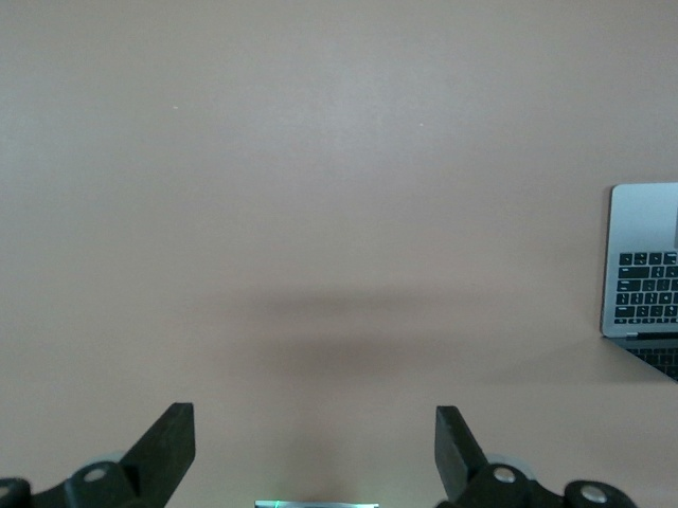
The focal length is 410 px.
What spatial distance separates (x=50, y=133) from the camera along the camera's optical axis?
1.839 ft

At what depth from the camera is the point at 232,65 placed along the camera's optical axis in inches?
21.04

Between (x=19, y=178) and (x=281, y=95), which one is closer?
(x=281, y=95)

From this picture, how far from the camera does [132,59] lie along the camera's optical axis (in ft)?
1.768

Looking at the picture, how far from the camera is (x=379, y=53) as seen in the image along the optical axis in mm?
524

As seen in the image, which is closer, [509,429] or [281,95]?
[281,95]

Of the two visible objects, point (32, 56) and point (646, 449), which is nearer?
point (32, 56)

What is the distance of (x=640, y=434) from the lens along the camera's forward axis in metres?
0.597

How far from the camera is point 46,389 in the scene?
62.9cm

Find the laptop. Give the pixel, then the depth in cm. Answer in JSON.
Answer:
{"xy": [645, 270], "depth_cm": 55.4}

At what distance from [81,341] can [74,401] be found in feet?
0.333

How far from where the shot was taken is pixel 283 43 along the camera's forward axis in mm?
527

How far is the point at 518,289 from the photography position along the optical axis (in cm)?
56.9

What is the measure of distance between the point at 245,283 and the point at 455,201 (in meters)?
0.312

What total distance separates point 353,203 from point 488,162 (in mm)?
188

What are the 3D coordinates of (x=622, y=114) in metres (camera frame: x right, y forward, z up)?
(0.361, 0.524, 0.186)

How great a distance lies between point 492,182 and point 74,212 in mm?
582

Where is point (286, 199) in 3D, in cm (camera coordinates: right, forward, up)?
(-7.6, 56.2, 8.1)
